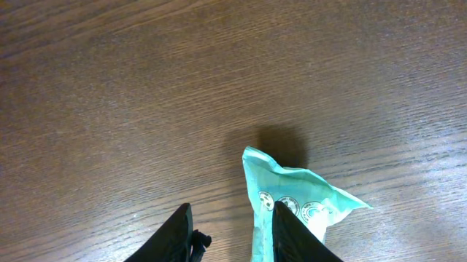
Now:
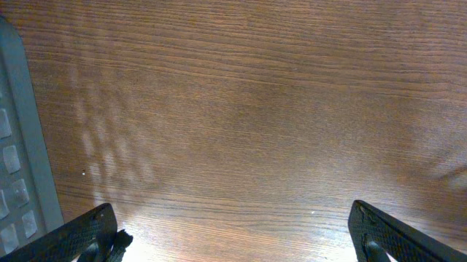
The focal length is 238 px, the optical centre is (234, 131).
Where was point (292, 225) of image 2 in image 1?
[122, 240]
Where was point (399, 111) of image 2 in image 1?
[152, 44]
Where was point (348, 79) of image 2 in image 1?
[64, 29]
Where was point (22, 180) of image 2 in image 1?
out of view
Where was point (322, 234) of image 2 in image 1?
hidden
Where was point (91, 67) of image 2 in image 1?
out of view
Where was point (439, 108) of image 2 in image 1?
[197, 17]
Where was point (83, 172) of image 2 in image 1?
out of view
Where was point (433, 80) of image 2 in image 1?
out of view
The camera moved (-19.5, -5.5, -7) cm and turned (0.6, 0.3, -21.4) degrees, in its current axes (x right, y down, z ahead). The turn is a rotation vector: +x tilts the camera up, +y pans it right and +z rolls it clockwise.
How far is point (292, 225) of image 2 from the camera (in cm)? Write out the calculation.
In image 1: (122, 240)
Lens distortion: small
With the camera's turn undone = (122, 240) rotated by (-0.6, -0.3, 21.4) degrees = (87, 194)
Disparity in x = 87 - 292 = -205 px
Pixels from centre = 87 - 234 = -147 px
Depth = (focal length * move right - pixels from centre * move ahead) / disparity = (238 * (-19.5) - (-147) * (-7)) / (-205) = (-4641 - 1029) / (-205) = -5670 / (-205) = 27.7 cm
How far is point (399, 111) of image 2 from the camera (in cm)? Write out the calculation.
In image 1: (152, 44)
Lens distortion: small
With the camera's turn undone = (152, 44) rotated by (-0.6, -0.3, 21.4) degrees = (188, 23)
Disparity in x = 188 - 399 = -211 px
Pixels from centre = 188 - 234 = -46 px
Depth = (focal length * move right - pixels from centre * move ahead) / disparity = (238 * (-19.5) - (-46) * (-7)) / (-211) = (-4641 - 322) / (-211) = -4963 / (-211) = 23.5 cm
